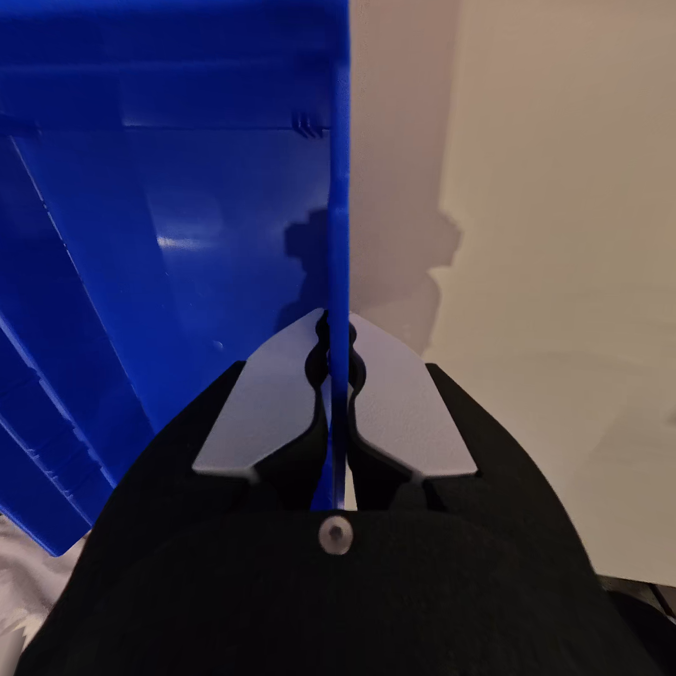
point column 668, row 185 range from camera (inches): 5.1
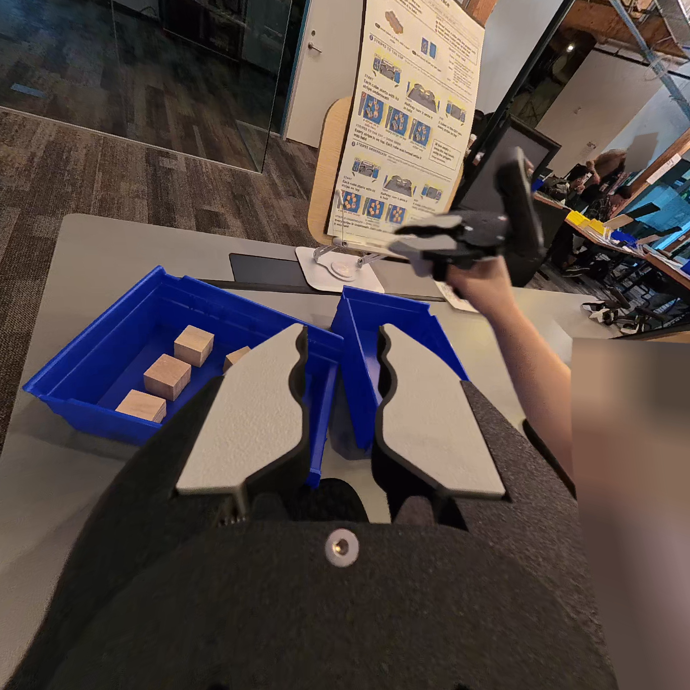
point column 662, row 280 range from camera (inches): 67.9
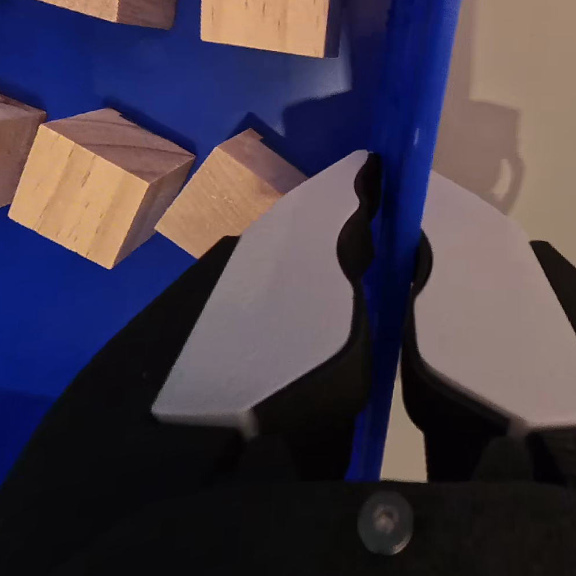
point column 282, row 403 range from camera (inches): 2.8
